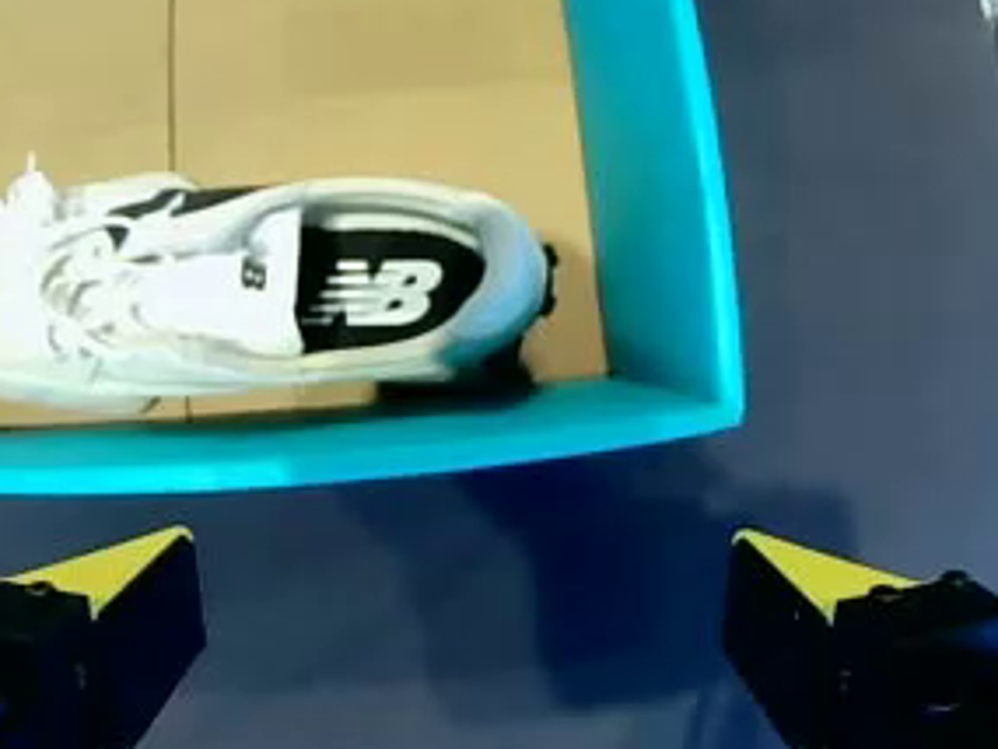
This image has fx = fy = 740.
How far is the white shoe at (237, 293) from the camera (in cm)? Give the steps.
True size: about 7.4 cm
Edge pixels: (236, 392), (240, 189)
Apparent size = sqrt((240 - 236)^2 + (392 - 189)^2) = 203 px
Distance from the camera = focal length * true size / apparent size = 740 * 7.4 / 203 = 27.0 cm
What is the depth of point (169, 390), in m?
0.27
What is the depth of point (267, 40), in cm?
36.1
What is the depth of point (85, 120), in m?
0.35
